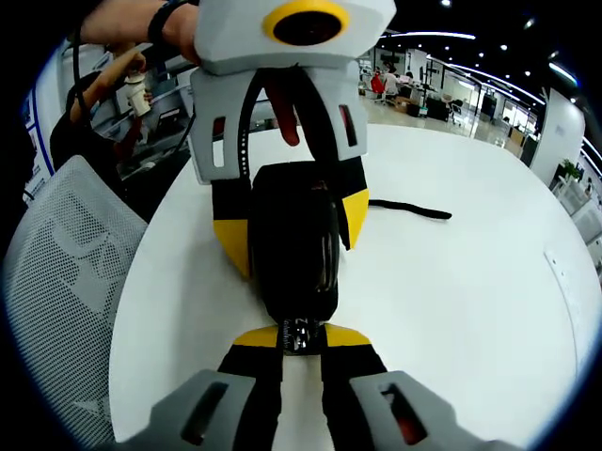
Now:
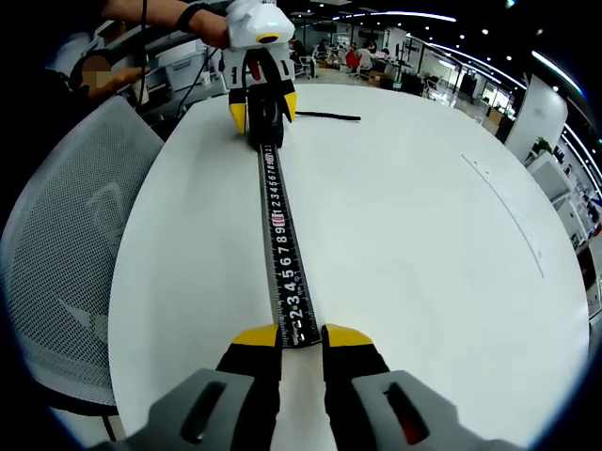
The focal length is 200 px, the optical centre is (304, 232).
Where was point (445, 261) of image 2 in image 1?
out of view
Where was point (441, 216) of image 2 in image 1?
out of view
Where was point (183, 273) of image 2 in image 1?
out of view
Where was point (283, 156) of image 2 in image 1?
hidden
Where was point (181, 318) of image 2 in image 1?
out of view
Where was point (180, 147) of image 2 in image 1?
[160, 251]
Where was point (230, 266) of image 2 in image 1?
out of view
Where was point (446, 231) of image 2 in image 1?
out of view
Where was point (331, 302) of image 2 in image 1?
out of view
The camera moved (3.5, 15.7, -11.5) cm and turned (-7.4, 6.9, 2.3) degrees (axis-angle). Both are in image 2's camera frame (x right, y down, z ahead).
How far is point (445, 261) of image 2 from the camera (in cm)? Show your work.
Same point in image 1: out of view, so can't triangulate
Depth: about 16.1 cm
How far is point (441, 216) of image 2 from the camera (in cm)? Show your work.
Same point in image 1: out of view, so can't triangulate
Depth: about 19.4 cm
